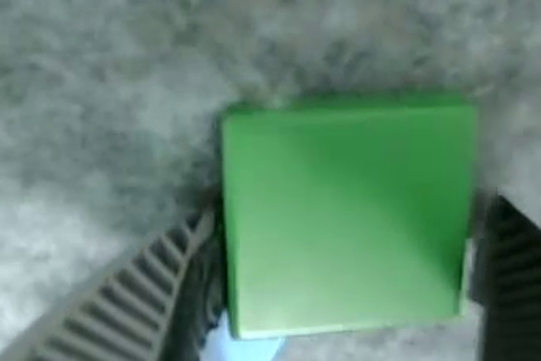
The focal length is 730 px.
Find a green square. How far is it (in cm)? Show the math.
Pixel: (345, 190)
Edges: (226, 221), (469, 210)
Size in pixels = sqrt((469 - 226)^2 + (221 - 210)^2) = 243 px
Actual size: about 3.8 cm
Distance = focal length * actual size / size in pixels = 730 * 3.8 / 243 = 11.4 cm
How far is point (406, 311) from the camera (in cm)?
12.2
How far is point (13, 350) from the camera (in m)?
0.088
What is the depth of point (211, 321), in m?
0.120
